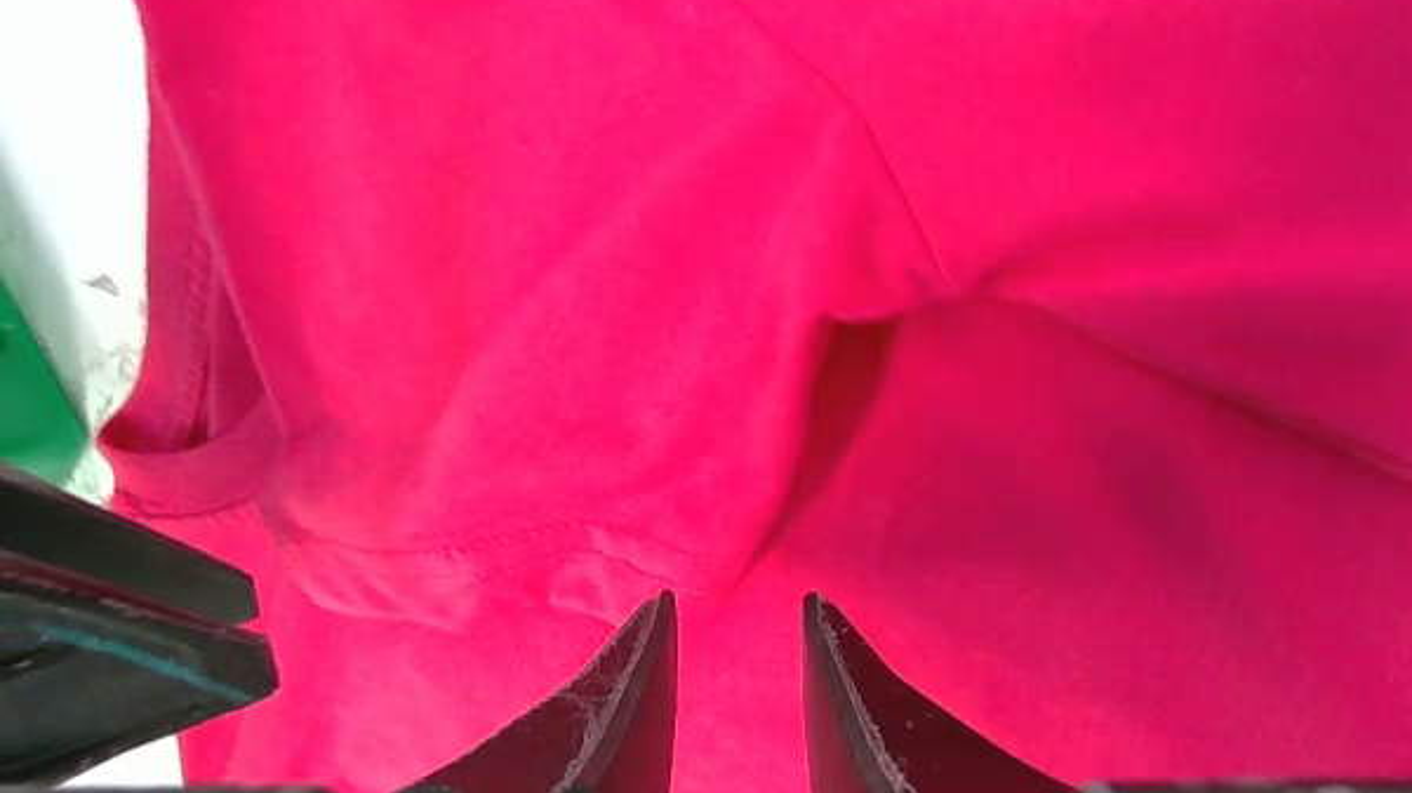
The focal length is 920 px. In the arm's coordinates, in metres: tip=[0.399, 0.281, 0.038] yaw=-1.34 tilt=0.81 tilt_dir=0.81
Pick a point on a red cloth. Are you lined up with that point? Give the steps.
Red cloth: pixel (1013, 292)
Where the gripper would land if it went straight down: (794, 590)
Error right in the picture ~ 0.040 m
Error up in the picture ~ 0.051 m
Picture right, in the arm's axes = (cos(yaw), sin(yaw)) = (cos(-1.34), sin(-1.34)) = (0.229, -0.973)
Picture up, in the arm's axes = (-sin(yaw), cos(yaw)) = (0.973, 0.229)
Move = error right * picture right + error up * picture up = 0.040 * (0.229, -0.973) + 0.051 * (0.973, 0.229) = (0.059, -0.027) m
New position = tip + move = (0.399, 0.281) + (0.059, -0.027) = (0.458, 0.254) m
Distance to move = sqrt(0.059**2 + (-0.027)**2) = 0.065 m
Lined up (within 0.02 m)? 0.065 >= 0.02, so no
